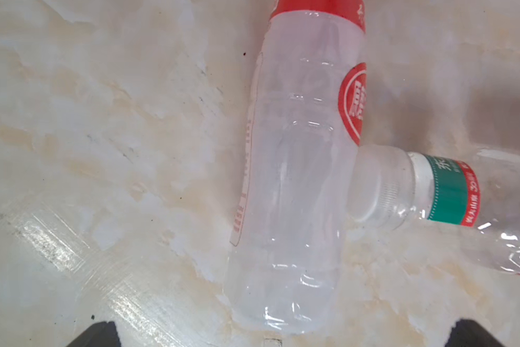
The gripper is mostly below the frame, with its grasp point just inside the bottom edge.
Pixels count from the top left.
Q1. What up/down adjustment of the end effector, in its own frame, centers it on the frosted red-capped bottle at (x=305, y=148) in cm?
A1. up 1.9

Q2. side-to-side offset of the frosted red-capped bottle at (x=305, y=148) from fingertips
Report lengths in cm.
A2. right 1.2

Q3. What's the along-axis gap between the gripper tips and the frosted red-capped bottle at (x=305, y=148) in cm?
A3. 7.3

